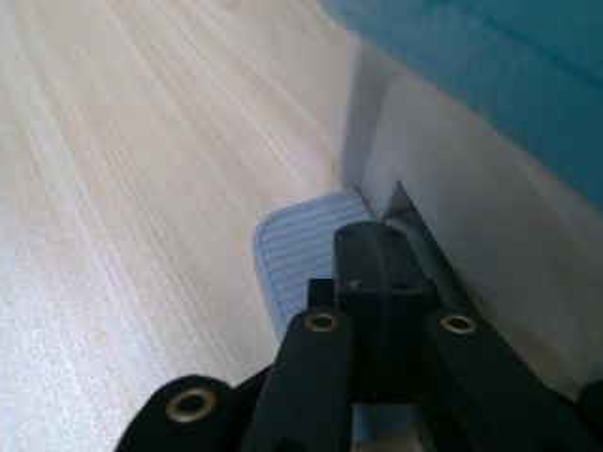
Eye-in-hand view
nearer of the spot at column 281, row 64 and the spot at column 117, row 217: the spot at column 117, row 217
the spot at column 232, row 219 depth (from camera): 13.4 centimeters
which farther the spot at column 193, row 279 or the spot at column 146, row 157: the spot at column 146, row 157
